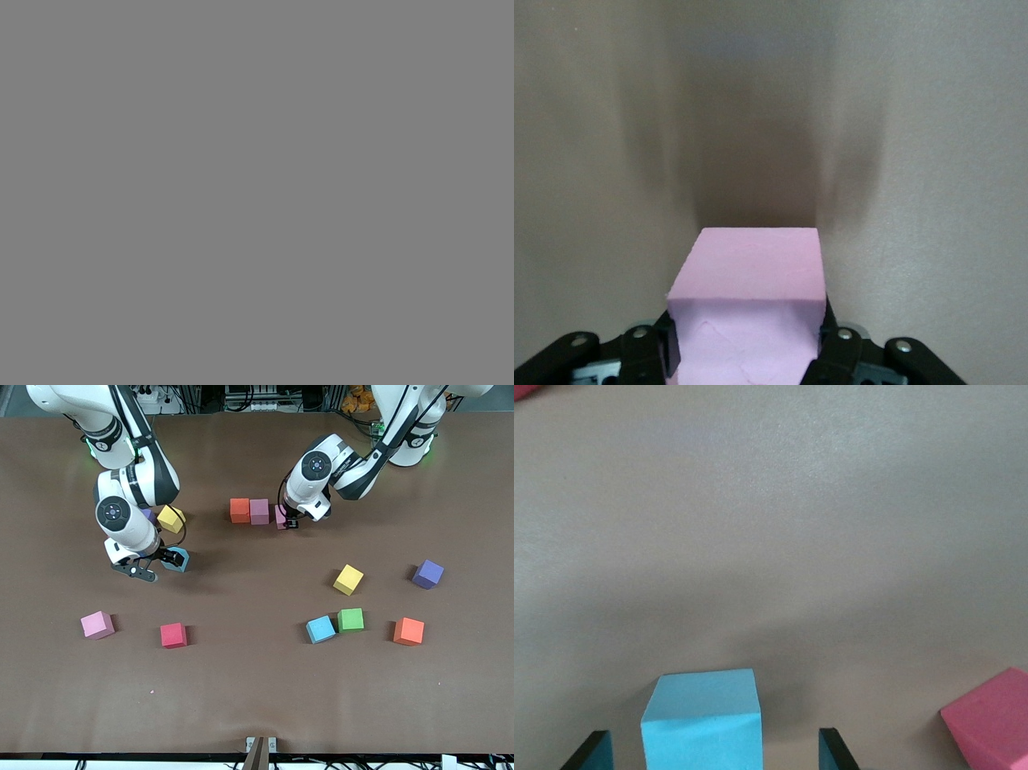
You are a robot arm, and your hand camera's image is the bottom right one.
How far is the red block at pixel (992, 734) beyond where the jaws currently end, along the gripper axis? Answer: Around 1.7 inches
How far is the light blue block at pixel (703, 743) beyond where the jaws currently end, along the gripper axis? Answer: Around 0.5 inches
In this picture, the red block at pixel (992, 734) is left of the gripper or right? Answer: Right
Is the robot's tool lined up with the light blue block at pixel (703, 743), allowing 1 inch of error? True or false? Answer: True
